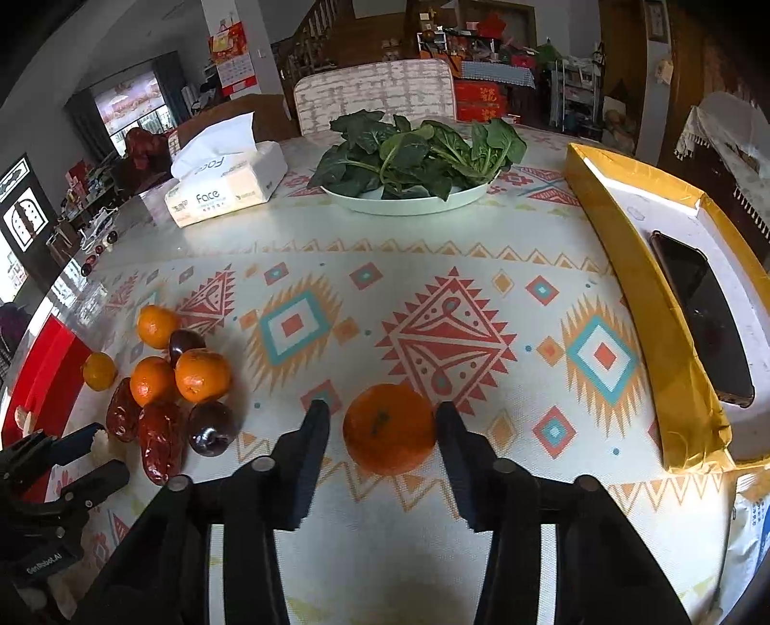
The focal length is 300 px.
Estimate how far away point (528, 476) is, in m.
0.064
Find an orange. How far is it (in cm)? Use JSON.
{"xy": [389, 426], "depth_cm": 9.9}
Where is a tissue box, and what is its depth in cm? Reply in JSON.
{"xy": [228, 183], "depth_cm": 25.8}
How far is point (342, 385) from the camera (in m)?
0.145
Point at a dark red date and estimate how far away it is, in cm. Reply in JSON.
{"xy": [161, 421], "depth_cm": 11.7}
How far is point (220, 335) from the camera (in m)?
0.180
